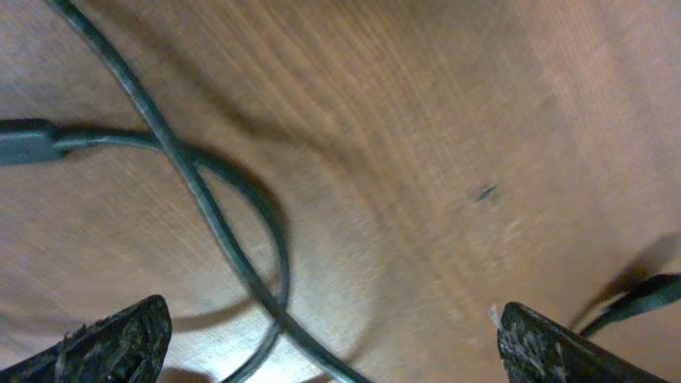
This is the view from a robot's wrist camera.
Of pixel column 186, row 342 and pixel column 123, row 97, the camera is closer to pixel column 123, row 97.
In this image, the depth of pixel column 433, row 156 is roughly 15.5 cm.
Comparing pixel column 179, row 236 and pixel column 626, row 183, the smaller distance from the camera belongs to pixel column 179, row 236.
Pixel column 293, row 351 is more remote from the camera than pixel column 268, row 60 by 3.5 cm.
